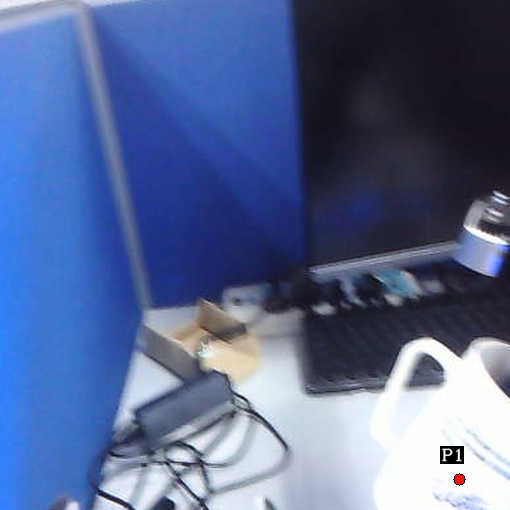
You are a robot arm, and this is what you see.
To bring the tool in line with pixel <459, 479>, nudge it right.
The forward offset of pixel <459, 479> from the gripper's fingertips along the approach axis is 16.9 centimetres.
